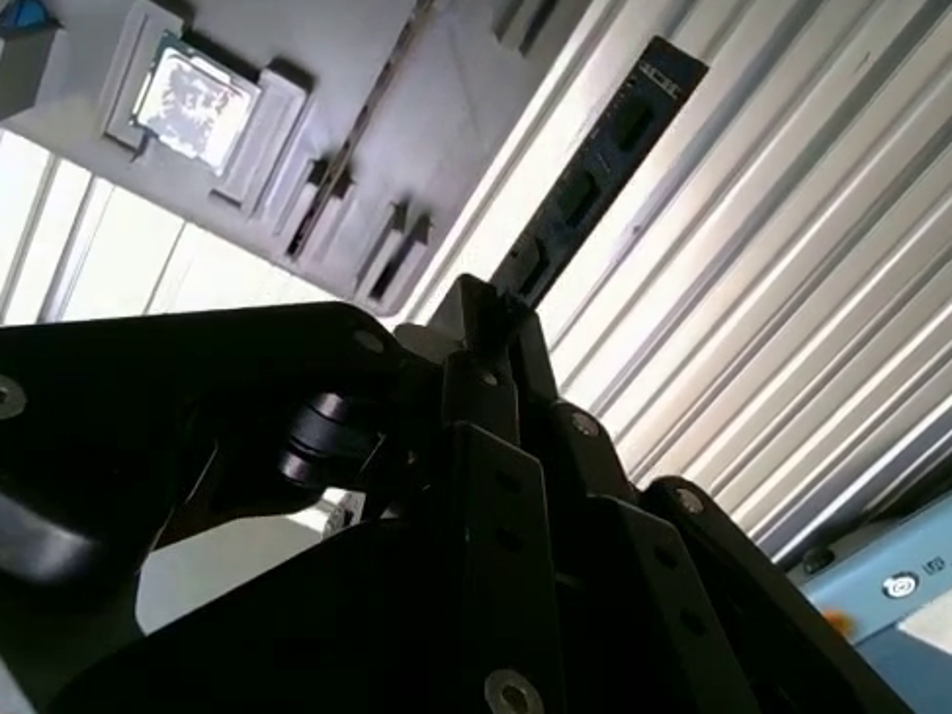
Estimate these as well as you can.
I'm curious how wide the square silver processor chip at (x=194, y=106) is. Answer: 37 millimetres
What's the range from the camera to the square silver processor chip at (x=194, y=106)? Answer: 275 millimetres
